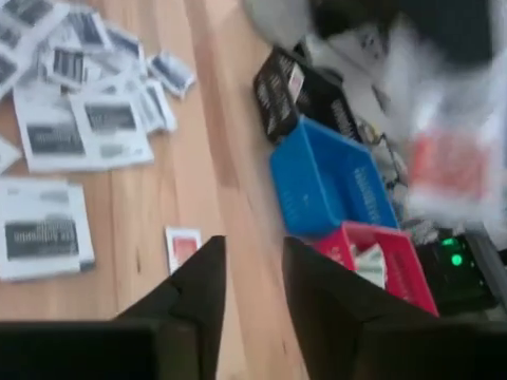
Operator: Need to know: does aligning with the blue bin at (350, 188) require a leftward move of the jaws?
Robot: no
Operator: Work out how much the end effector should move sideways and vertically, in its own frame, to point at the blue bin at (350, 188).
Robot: right: 153 mm / down: 96 mm
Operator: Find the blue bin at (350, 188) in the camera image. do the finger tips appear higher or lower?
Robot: lower
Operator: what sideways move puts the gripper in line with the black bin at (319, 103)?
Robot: right: 129 mm
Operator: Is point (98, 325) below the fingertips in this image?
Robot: yes
